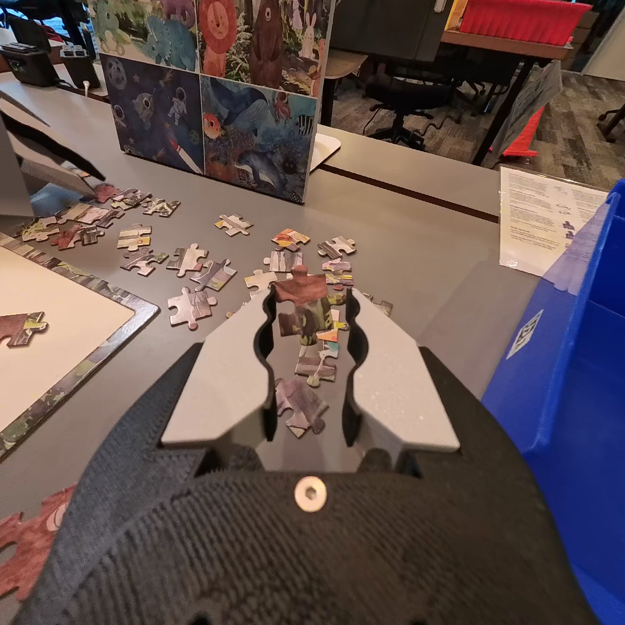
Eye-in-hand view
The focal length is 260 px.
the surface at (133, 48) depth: 31.9 cm
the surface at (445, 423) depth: 6.7 cm
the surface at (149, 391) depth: 7.4 cm
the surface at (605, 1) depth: 401.9 cm
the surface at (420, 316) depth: 24.8 cm
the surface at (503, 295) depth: 27.3 cm
